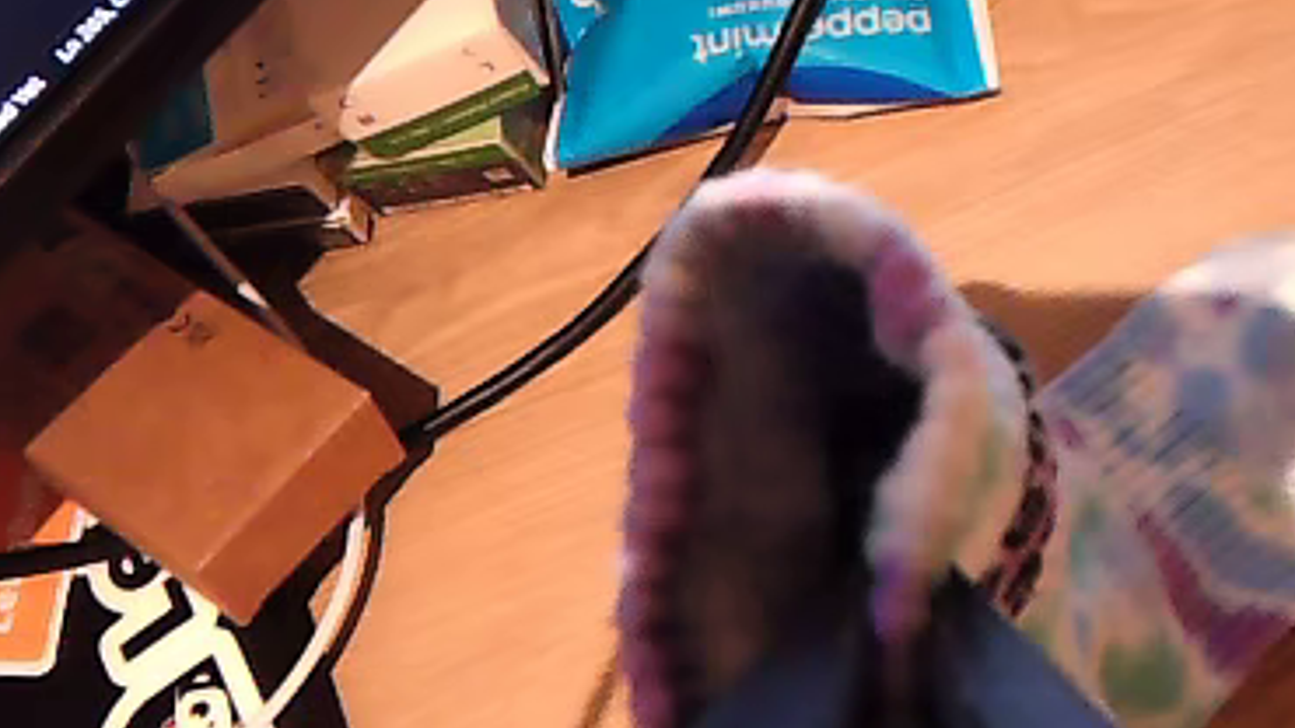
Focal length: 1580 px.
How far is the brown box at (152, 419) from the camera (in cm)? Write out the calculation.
Actual span ≈ 5.4 cm
Opposite edges: (89, 508), (234, 306)
Apparent span = √((234 - 89)² + (508 - 306)²) = 249 px
Depth = focal length × actual span / apparent span = 1580 × 5.4 / 249 = 34.3 cm
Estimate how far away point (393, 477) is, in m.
0.40
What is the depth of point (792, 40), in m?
0.38
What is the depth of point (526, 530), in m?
0.39
